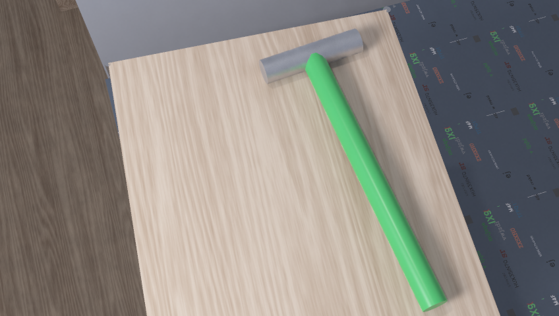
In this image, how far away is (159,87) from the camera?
0.736 m

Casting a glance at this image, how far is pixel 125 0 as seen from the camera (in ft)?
4.324

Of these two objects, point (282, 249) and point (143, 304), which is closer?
point (282, 249)

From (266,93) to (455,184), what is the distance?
592mm

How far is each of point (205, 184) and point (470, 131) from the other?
28.17 inches

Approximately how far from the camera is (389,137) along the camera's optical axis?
712mm

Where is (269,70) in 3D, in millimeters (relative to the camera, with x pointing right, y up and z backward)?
(-11, 91, -717)

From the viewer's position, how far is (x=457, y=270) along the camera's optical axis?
0.652 m

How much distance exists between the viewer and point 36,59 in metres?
2.384

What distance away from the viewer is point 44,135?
2.260 m

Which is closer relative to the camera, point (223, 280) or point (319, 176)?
point (223, 280)

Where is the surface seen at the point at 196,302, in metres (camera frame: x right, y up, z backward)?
(-0.077, -0.134, -0.638)

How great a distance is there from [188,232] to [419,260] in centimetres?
22.0

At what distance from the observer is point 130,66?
74.7 centimetres

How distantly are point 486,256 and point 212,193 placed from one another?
643 mm

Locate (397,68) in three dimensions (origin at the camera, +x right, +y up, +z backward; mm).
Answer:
(128, 98, -748)

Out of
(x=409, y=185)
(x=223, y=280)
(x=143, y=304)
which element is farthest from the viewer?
(x=143, y=304)

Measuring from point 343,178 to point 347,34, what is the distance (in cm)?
15.9

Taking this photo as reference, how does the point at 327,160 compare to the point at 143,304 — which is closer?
the point at 327,160

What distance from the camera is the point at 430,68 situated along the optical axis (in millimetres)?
1317

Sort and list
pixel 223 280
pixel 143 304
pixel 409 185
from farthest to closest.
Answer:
pixel 143 304 > pixel 409 185 > pixel 223 280

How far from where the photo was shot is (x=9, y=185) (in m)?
2.183

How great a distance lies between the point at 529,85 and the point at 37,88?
5.437 feet
